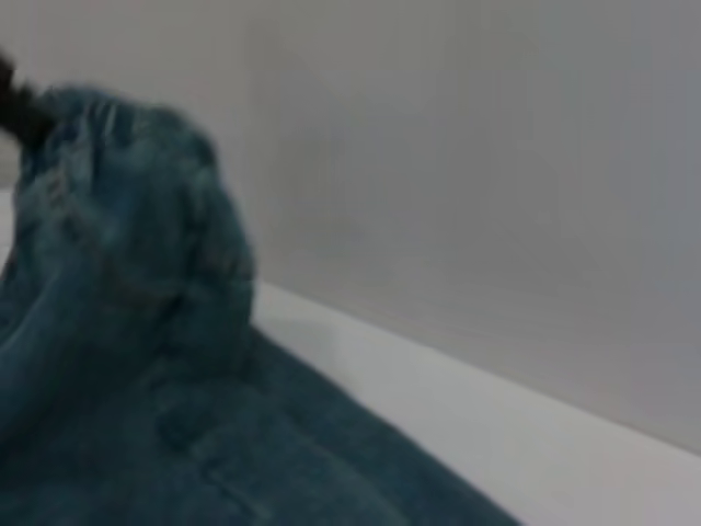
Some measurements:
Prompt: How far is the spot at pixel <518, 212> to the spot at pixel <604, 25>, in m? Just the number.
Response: 0.104

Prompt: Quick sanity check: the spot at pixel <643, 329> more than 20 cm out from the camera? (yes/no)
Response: yes

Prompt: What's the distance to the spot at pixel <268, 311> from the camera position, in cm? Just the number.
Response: 49.2

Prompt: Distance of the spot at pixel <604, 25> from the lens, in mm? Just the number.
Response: 298

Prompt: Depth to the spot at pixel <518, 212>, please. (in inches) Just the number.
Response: 14.4

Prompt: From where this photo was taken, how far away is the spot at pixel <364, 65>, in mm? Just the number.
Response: 391

